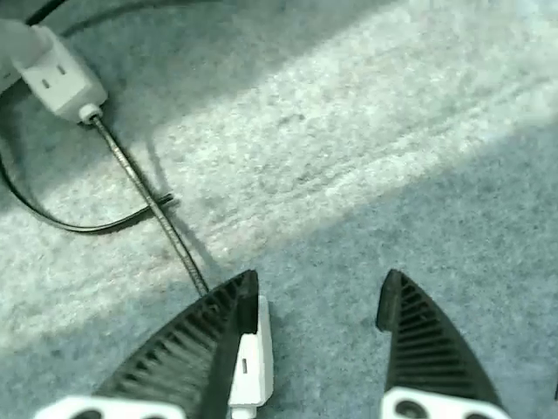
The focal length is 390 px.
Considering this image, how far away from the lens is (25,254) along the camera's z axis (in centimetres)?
22.1

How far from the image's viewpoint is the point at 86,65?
0.229 metres

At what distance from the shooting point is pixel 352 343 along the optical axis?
0.631 feet

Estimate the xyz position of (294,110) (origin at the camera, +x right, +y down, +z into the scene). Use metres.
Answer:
(0.002, -0.053, 0.208)

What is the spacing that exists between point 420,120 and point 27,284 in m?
0.230

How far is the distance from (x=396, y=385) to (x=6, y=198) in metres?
0.239

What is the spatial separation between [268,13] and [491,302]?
0.188 meters

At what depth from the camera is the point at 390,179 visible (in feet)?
0.650

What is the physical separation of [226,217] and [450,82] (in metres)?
0.134

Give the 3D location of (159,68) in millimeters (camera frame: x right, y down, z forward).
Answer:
(-74, -80, 222)

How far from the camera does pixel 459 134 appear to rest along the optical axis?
0.196 metres

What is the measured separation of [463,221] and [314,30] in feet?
0.413

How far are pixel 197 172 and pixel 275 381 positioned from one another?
0.377 feet

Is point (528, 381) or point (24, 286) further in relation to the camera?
point (24, 286)

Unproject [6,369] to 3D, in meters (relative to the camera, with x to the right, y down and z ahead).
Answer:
(-0.156, 0.088, 0.215)

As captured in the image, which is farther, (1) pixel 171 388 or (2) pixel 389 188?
(2) pixel 389 188

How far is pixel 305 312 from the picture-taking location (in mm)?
197

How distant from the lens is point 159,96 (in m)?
0.220

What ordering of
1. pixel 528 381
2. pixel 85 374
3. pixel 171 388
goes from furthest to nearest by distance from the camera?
pixel 85 374 > pixel 528 381 > pixel 171 388

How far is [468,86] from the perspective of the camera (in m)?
0.198

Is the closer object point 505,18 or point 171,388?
point 171,388

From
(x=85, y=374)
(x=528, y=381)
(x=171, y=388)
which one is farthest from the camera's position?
(x=85, y=374)

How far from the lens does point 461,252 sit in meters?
0.190
